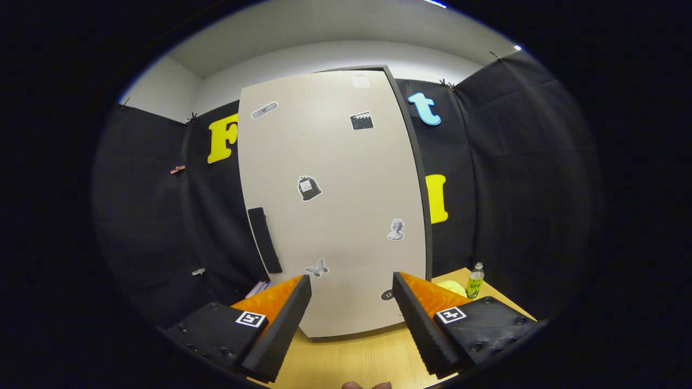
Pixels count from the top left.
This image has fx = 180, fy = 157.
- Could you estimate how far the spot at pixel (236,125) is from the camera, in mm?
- 724 millimeters
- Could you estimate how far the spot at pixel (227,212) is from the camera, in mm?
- 719 millimeters
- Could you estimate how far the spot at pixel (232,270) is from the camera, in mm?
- 695 millimeters
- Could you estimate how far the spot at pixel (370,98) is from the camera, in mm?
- 304 millimeters
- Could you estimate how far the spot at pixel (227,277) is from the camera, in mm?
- 676 millimeters
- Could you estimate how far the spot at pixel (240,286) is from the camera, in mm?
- 692 millimeters
